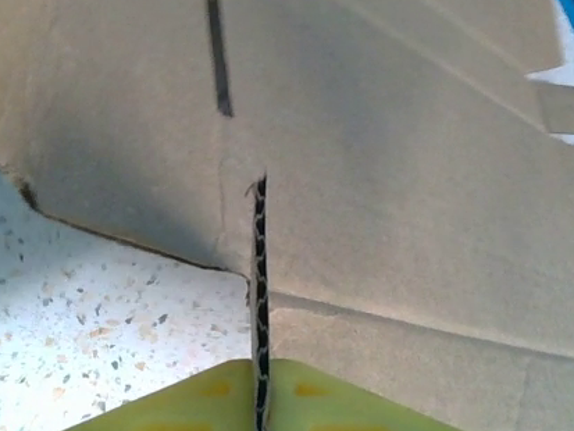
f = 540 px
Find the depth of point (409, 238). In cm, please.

around 23.5 cm

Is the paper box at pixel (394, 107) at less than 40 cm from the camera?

yes

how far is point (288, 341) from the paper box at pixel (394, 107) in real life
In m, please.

around 0.135 m

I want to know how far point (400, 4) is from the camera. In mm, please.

around 295 mm

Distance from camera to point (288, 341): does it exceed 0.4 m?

no

